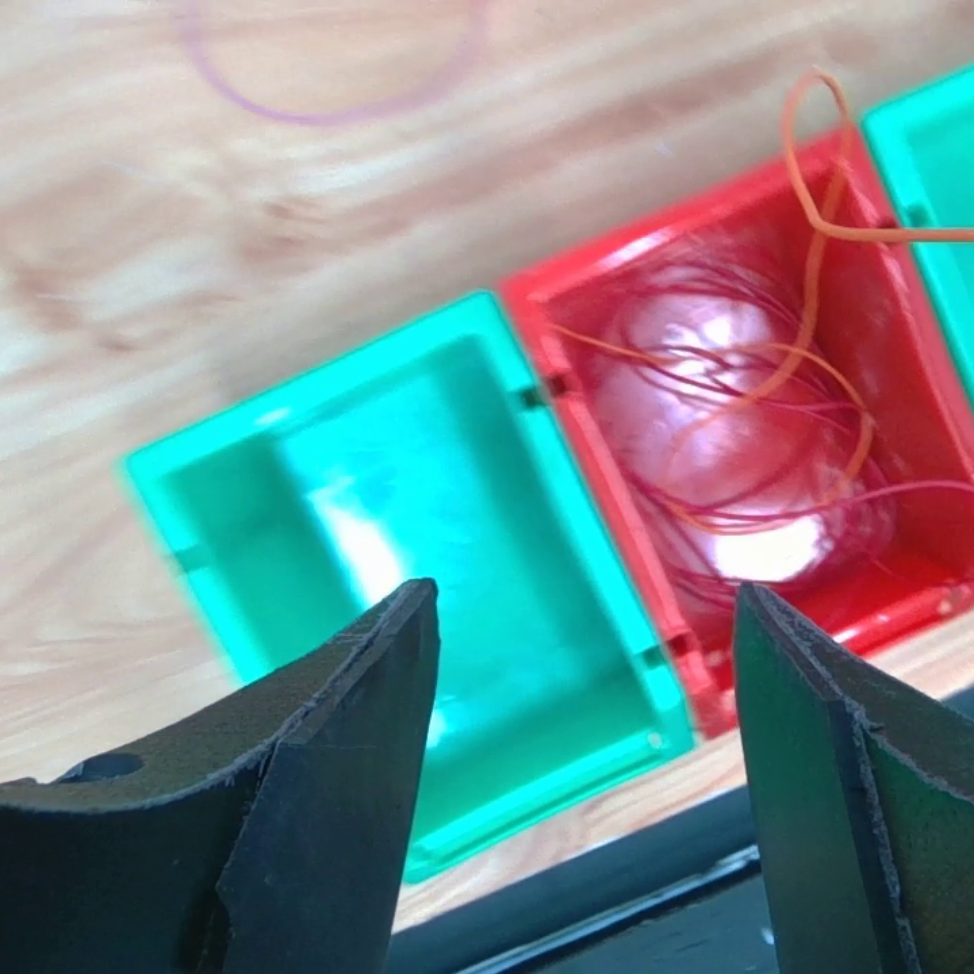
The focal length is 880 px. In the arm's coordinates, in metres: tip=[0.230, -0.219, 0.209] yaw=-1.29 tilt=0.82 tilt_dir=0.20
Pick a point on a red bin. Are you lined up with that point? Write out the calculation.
Red bin: at (944, 398)
Going straight down, the gripper lands at: (543, 514)
Gap right in the image: about 0.124 m
Gap up in the image: about 0.043 m
Image right, in the arm's axes = (cos(yaw), sin(yaw)) = (cos(-1.29), sin(-1.29)) = (0.277, -0.961)
Image up, in the arm's axes = (-sin(yaw), cos(yaw)) = (0.961, 0.277)
Move = gap right * image right + gap up * image up = 0.124 * (0.277, -0.961) + 0.043 * (0.961, 0.277) = (0.076, -0.107) m
Goal = tip + move = (0.230, -0.219) + (0.076, -0.107) = (0.306, -0.326) m
Distance to move = sqrt(0.076^2 + (-0.107)^2) = 0.131 m
Lined up (within 0.02 m)? 0.131 >= 0.02, so no
